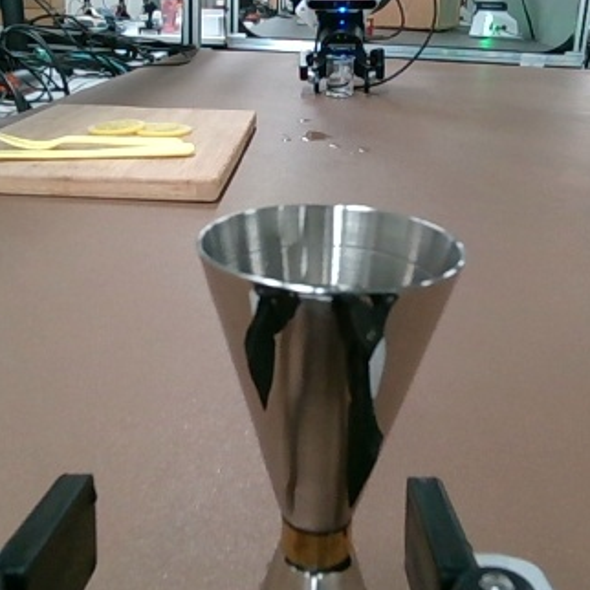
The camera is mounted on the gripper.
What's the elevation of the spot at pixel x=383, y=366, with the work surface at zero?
4.0 inches
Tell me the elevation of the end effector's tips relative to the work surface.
1.8 inches
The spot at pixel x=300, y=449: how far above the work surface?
3.3 inches
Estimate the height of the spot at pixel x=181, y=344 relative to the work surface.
0.0 inches
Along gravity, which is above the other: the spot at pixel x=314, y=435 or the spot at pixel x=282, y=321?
the spot at pixel x=282, y=321
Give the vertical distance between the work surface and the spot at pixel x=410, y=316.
4.3 inches
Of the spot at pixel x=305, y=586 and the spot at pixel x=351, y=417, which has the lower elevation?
the spot at pixel x=305, y=586
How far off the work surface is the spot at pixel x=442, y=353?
0.0 inches
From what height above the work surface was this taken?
6.2 inches
